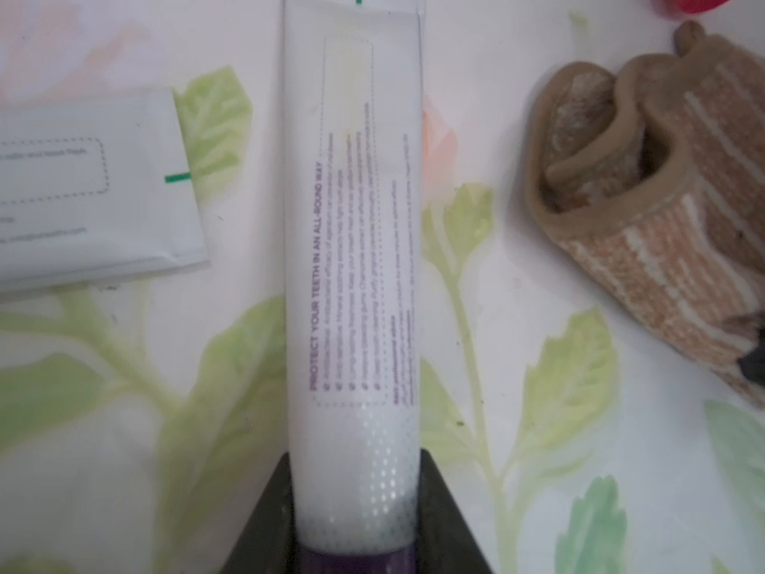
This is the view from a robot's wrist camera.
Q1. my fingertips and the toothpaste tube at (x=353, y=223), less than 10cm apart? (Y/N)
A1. Y.

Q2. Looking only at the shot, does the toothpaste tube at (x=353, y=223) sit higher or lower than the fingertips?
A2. Higher.

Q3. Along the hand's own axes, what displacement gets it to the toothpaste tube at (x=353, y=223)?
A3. 0.2cm to the left, then 5.1cm up, then 3.1cm forward.

